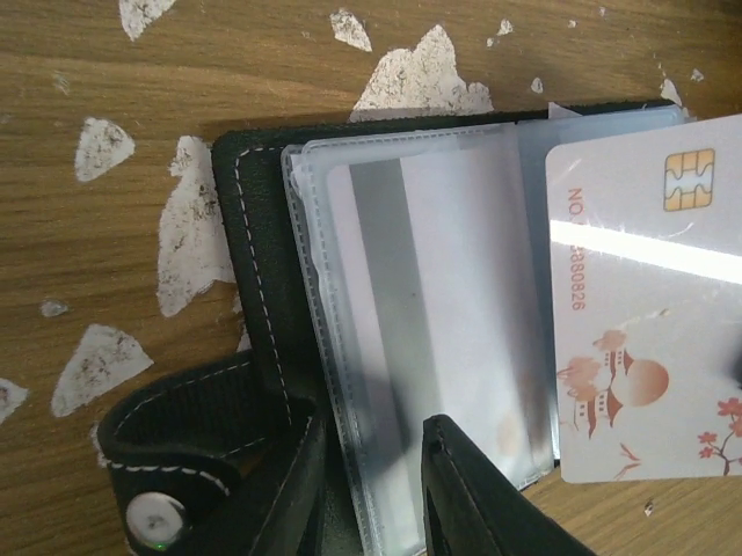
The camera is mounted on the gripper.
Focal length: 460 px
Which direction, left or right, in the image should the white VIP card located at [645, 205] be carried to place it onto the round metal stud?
left
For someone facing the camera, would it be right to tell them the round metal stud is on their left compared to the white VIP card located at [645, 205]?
no
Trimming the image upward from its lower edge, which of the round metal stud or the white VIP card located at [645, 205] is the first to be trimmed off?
the round metal stud
